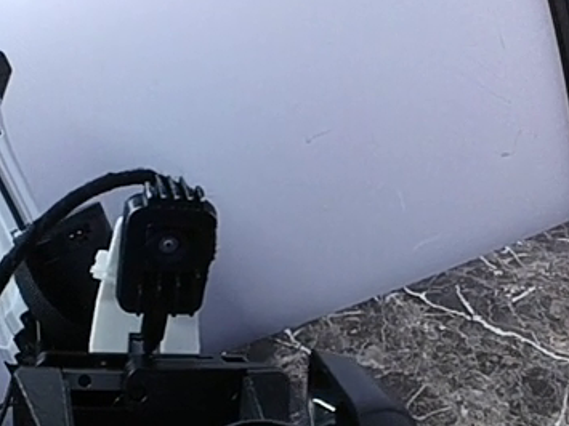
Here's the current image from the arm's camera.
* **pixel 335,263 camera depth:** 73.1 centimetres
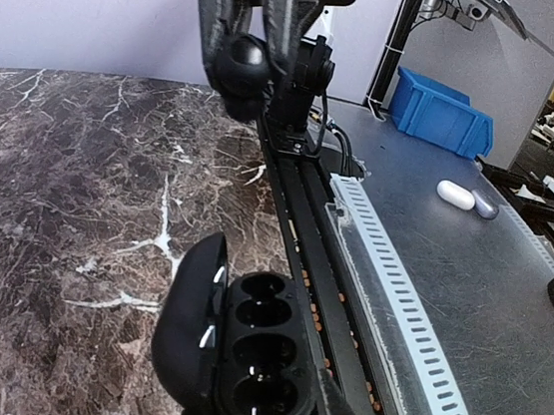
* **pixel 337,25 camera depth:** 63.9 centimetres
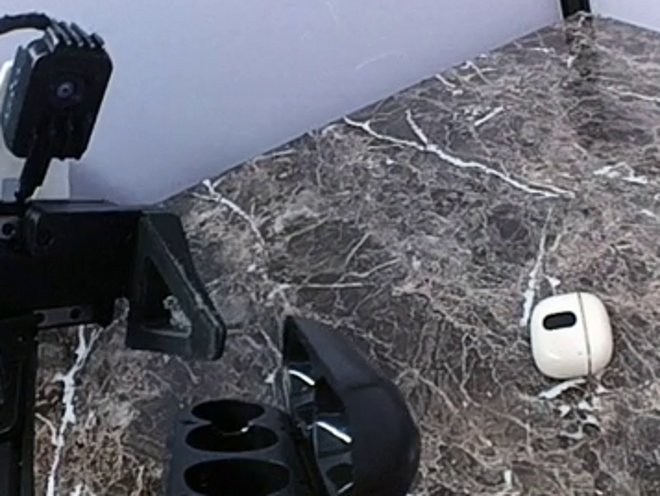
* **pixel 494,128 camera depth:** 55.8 centimetres
